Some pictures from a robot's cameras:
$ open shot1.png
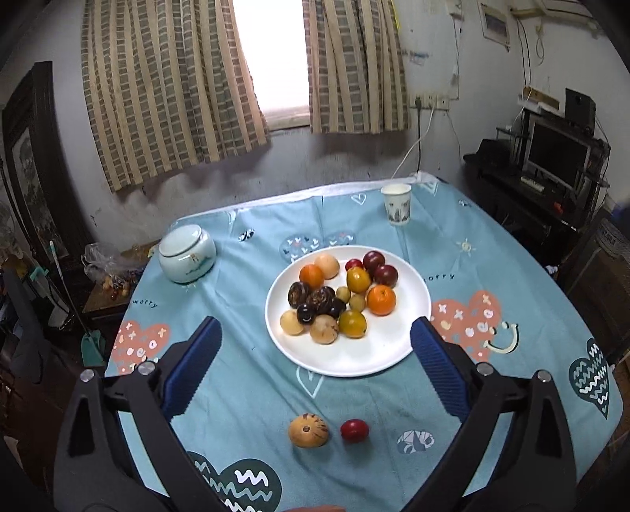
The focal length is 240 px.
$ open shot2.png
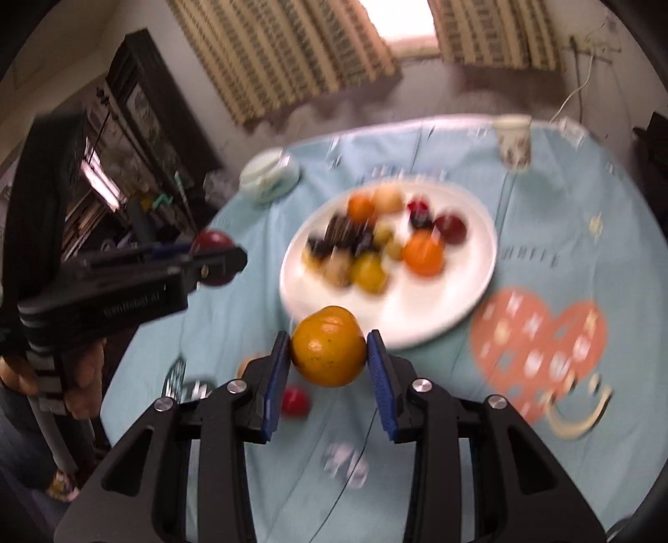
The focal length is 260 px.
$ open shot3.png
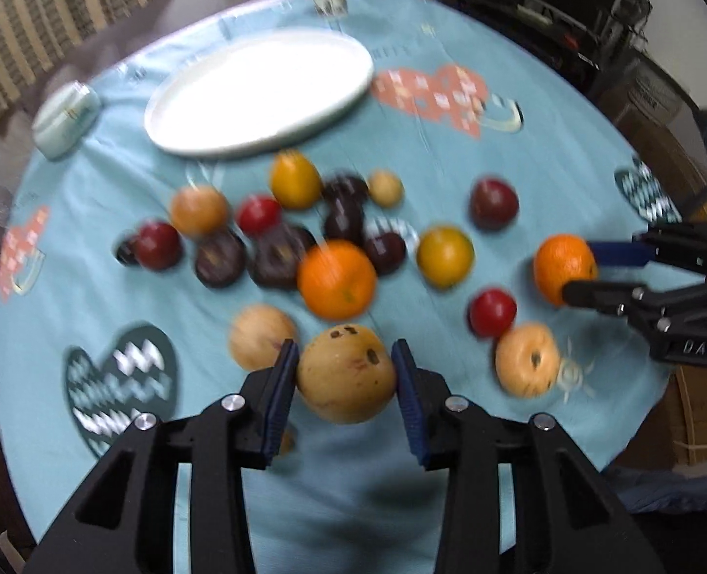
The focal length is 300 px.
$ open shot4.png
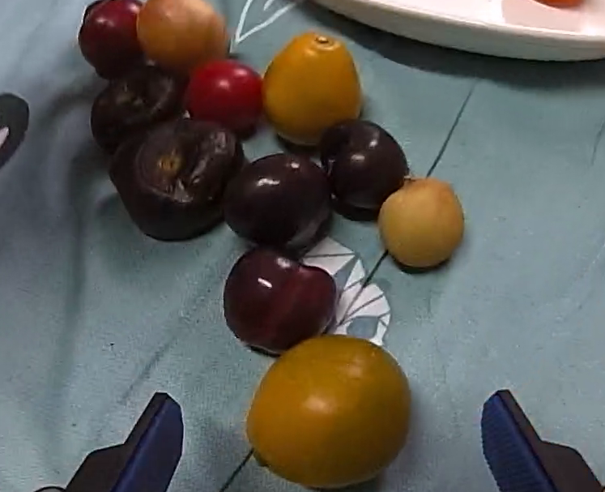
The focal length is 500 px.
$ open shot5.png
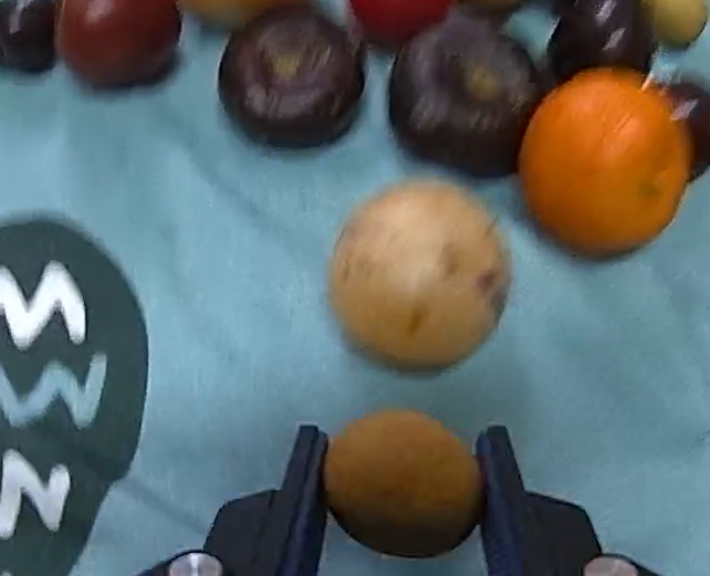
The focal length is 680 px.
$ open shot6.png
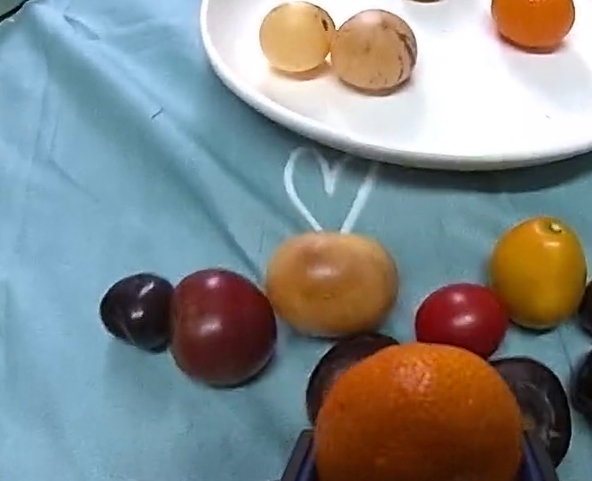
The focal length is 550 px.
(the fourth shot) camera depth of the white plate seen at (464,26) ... 16.9 cm.
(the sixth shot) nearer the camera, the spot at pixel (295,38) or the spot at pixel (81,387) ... The spot at pixel (81,387).
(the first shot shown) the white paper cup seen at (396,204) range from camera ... 50.8 cm.
